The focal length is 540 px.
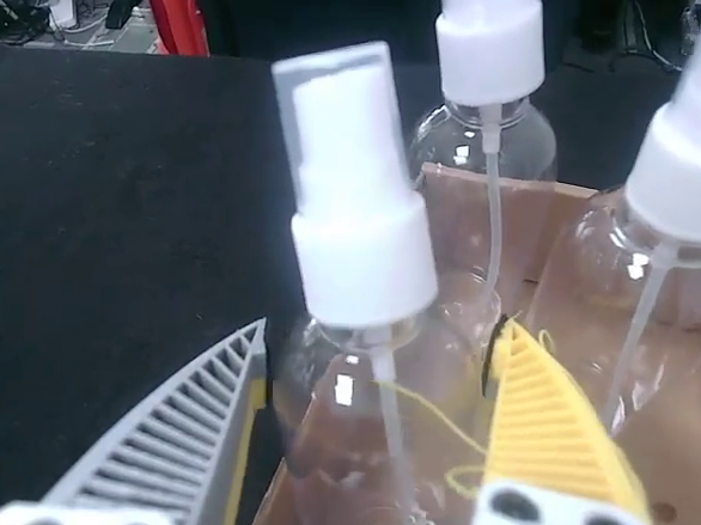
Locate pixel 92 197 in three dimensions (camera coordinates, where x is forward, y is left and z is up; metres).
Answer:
(0.286, 0.137, 0.034)

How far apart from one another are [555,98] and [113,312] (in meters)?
0.25

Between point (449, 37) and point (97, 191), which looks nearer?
point (449, 37)

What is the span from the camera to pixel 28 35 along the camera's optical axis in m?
1.61

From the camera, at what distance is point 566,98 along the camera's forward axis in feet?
0.96

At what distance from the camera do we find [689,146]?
9.0 centimetres

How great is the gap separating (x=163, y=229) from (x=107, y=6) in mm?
1778

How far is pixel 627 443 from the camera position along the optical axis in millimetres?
182

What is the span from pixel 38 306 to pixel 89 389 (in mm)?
56

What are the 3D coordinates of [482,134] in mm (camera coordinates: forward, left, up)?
(130, -31, 30)

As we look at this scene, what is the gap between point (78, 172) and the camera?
11.77 inches

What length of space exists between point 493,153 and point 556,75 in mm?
203

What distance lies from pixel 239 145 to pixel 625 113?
20.2 centimetres

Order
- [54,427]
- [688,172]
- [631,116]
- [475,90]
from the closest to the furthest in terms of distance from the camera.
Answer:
[688,172]
[475,90]
[54,427]
[631,116]

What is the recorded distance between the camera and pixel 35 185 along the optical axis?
296 millimetres

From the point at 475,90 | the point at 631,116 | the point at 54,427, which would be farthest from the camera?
the point at 631,116

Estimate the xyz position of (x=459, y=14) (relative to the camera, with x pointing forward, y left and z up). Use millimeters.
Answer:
(113, -23, 51)

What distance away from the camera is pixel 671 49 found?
4.332 ft

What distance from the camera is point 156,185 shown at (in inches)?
11.27

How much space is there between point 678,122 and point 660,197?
0.01m

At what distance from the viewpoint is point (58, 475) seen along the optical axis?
0.20 m

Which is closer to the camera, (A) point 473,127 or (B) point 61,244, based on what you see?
(A) point 473,127
